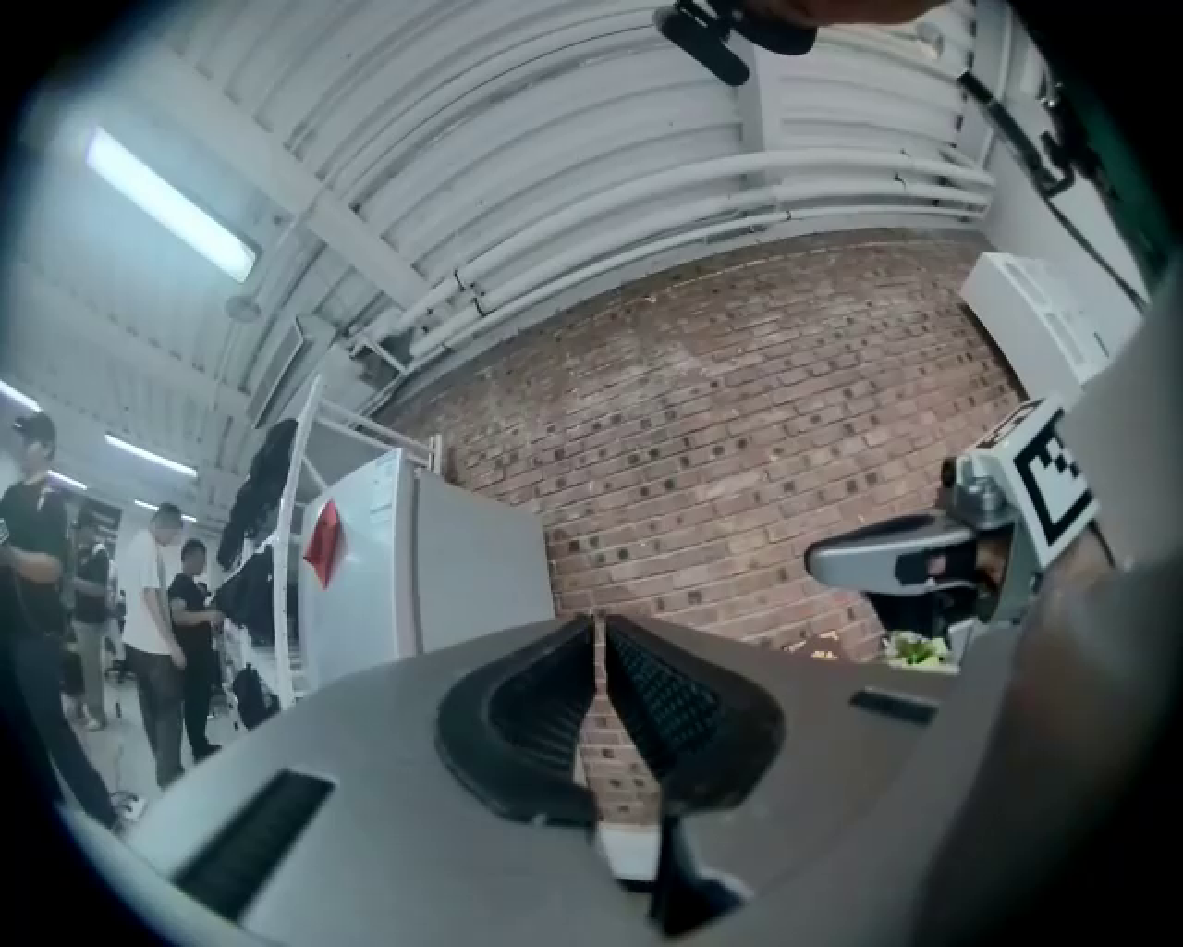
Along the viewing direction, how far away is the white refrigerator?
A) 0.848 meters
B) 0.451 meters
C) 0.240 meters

B)

